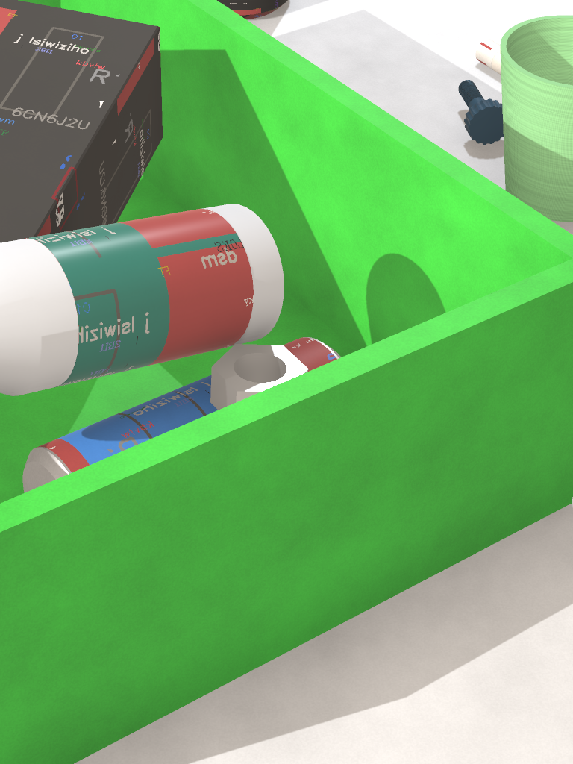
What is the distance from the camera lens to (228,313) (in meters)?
0.645

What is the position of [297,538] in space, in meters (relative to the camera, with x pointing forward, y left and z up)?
(0.605, -0.004, -0.055)

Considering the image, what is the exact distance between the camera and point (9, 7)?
2.507 ft

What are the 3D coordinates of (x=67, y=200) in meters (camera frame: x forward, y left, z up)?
(0.684, 0.087, 0.073)

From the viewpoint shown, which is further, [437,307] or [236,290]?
[437,307]

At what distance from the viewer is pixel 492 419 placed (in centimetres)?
64.1

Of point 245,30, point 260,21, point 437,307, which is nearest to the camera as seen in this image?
point 437,307

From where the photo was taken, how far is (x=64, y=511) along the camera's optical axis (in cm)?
52.3

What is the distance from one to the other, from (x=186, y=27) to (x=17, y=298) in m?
0.260

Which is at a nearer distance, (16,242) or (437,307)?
(16,242)

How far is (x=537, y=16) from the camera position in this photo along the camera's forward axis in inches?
42.01

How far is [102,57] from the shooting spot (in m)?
0.739

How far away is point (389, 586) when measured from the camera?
2.159 ft

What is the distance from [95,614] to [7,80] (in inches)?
10.58

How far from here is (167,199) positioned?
87.9cm

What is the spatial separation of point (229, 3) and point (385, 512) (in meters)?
0.496

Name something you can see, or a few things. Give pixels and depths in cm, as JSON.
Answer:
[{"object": "bolt", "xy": [481, 115], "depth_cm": 92.7}]

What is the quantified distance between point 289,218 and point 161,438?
0.264m
